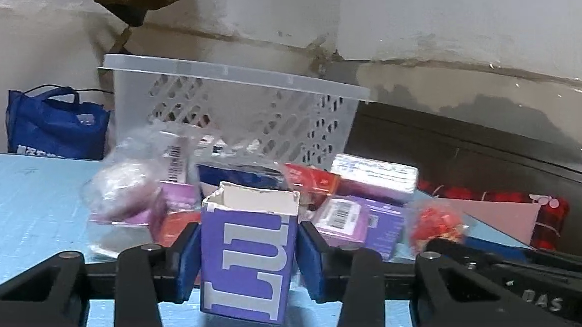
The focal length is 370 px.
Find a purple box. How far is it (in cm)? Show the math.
Position in the image: (249, 228)
Endpoints: (201, 247), (293, 258)
Apparent size = √((293 - 201)² + (258 - 247)²) = 93 px
Real size ≈ 3.5 cm
Depth = focal length × real size / apparent size = 370 × 3.5 / 93 = 13.9 cm
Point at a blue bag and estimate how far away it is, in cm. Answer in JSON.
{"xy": [44, 126], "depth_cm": 77.6}
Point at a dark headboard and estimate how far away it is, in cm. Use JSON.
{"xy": [454, 153], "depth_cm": 99.9}
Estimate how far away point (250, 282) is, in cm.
13.6
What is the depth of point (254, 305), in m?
0.136
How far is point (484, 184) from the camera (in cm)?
90.6
